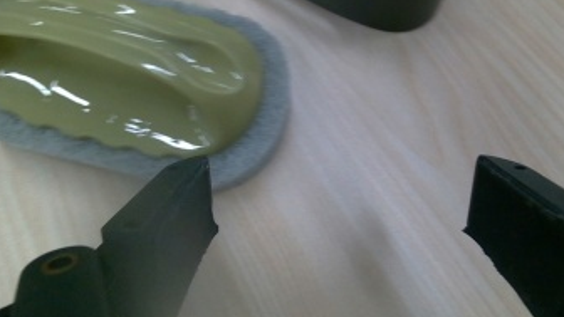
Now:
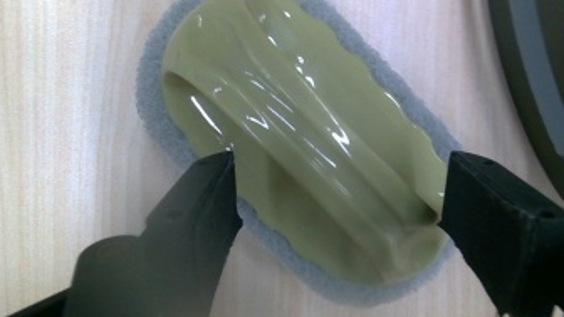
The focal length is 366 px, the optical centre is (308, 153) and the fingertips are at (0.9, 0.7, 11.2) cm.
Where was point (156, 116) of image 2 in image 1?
out of view
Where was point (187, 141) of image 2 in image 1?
[20, 118]
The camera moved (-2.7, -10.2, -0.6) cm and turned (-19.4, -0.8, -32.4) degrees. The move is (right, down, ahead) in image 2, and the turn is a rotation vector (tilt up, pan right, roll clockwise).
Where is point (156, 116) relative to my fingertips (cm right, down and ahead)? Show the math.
In image 1: out of view, so can't triangulate
Depth by eye ≈ 13.4 cm
Right of the camera = (x - centre x) × depth / focal length = (156 - 308) × 13.4 / 366 = -5.6 cm
Down from the camera = (y - centre y) × depth / focal length = (116 - 153) × 13.4 / 366 = -1.4 cm
From the fingertips = (right, down, depth) - fingertips = (-5.6, -1.4, 13.4) - (0.9, 0.7, 11.2) = (-6.5, -2.1, 2.2) cm
Between the fingers? no
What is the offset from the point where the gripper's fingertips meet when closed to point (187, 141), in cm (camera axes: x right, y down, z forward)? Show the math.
In image 1: (20, 118)
Lens distortion: small
Corrected for the turn = (20, 118) rotated by (19.4, 0.8, 32.4) degrees = (89, -191)
Disparity in y = -191 - 141 = -332 px
Pixels from centre = -191 - 153 = -344 px
Depth = (focal length × move down - pixels from centre × move ahead) / disparity = (366 × (-10.2) - (-344) × (-0.6)) / (-332) = (-3733.2 - 206.4) / (-332) = -3939.6 / (-332) = 11.9 cm
Right of the camera = (x - centre x) × depth / focal length = (187 - 308) × 11.9 / 366 = -3.9 cm
Down from the camera = (y - centre y) × depth / focal length = (141 - 153) × 11.9 / 366 = -0.4 cm
From the fingertips = (right, down, depth) - fingertips = (-3.9, -0.4, 11.9) - (0.9, 0.7, 11.2) = (-4.8, -1.1, 0.7) cm
Between the fingers? maybe
